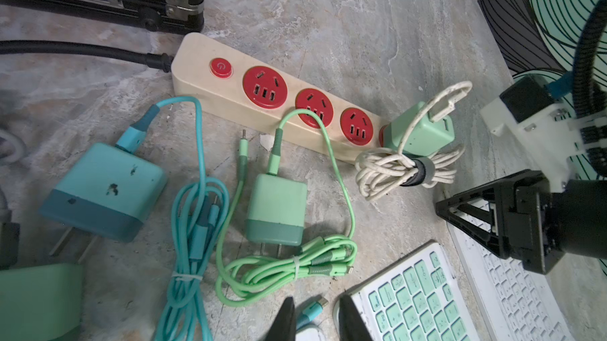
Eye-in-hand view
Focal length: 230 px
Q1. I need to line up with the green charger at column 422, row 133. How far sideways?
A1. 85 millimeters right

Q2. How far is the mint keyboard at column 418, row 317 laterally from where the fingertips are?
A2. 97 millimeters right

Q3. Determine whether the tied coil at column 404, row 173 is within 79 millimeters of the end-effector fingertips.
A3. No

Q4. How long is a straight line from the fingertips to the loose teal connector at column 311, row 314?
A4. 94 millimeters

Q5. Gripper-frame vertical error to the power strip at column 279, row 108?
A5. 49 millimeters up

Q6. The power strip at column 279, row 108, relative to the gripper: left side or right side?
A6. Left

